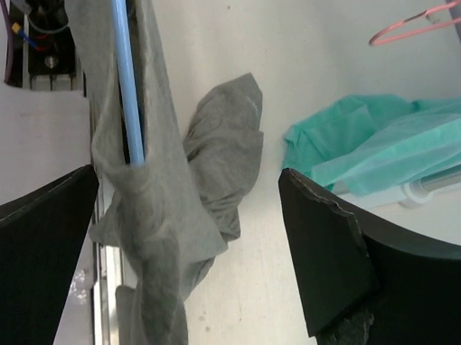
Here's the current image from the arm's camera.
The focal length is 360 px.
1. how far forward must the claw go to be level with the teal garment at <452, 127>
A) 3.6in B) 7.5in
A
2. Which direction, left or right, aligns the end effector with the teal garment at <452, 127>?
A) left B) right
B
